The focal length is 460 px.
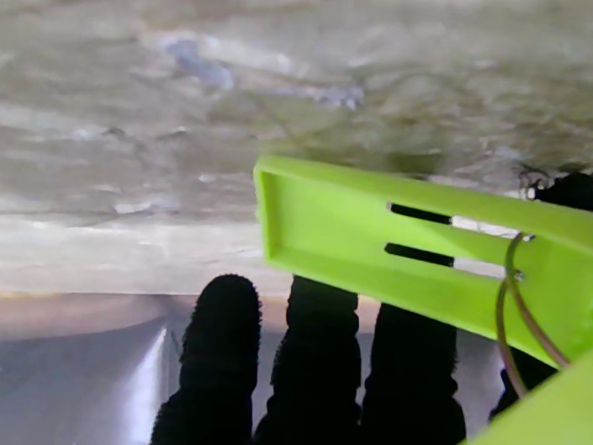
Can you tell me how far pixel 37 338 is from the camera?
1.262ft

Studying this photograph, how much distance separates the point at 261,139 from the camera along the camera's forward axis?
3.97 inches

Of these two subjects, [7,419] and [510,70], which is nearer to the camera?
[510,70]

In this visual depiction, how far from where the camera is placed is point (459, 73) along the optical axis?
0.072 metres

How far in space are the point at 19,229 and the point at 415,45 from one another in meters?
0.167

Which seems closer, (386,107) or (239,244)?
(386,107)

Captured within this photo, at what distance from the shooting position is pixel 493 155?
0.337 feet

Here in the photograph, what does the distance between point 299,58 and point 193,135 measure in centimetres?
3.6

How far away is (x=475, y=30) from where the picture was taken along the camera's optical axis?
62 mm

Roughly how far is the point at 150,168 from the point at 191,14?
60mm

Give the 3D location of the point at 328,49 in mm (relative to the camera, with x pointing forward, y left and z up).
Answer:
(69, -5, 26)

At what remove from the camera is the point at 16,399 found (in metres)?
0.363

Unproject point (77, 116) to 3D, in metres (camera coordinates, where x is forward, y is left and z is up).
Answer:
(0.094, 0.040, 0.020)

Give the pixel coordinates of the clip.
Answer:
(458, 251)

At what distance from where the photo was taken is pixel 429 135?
0.095m

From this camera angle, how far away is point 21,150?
111 millimetres

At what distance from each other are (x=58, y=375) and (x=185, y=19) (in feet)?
1.249

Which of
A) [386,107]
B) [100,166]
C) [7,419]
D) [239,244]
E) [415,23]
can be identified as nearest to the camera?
[415,23]
